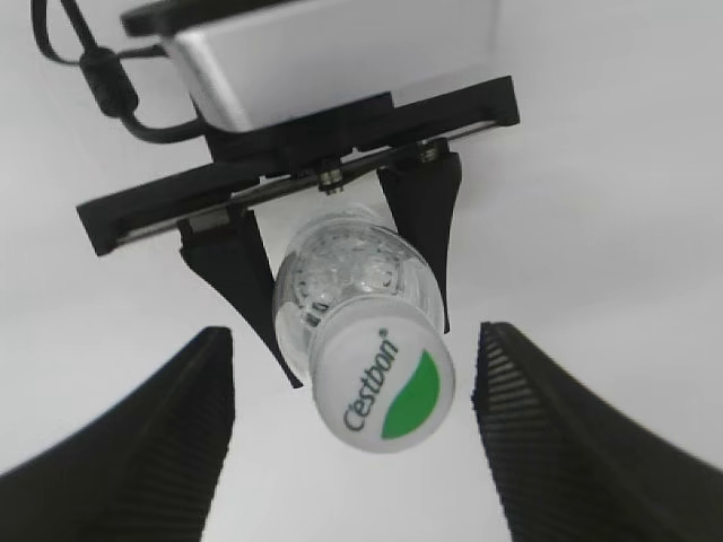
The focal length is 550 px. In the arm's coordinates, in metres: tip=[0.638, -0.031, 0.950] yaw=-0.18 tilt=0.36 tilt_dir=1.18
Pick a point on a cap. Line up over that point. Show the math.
Cap: at (384, 385)
Going straight down, the gripper lands at: (359, 366)
Gap right in the image ≈ 0.006 m
Gap up in the image ≈ -0.003 m
Image right, in the arm's axes = (cos(yaw), sin(yaw)) = (cos(-0.18), sin(-0.18)) = (0.984, -0.179)
Image up, in the arm's axes = (-sin(yaw), cos(yaw)) = (0.179, 0.984)
Move = gap right × image right + gap up × image up = 0.006 × (0.984, -0.179) + (-0.003) × (0.179, 0.984) = (0.005, -0.004) m
Goal = tip + move = (0.638, -0.031) + (0.005, -0.004) = (0.643, -0.035) m
Length of the move = √(0.005² + (-0.004)²) = 0.006 m
Lined up before moving (within 0.02 m)? 0.006 < 0.02, so yes
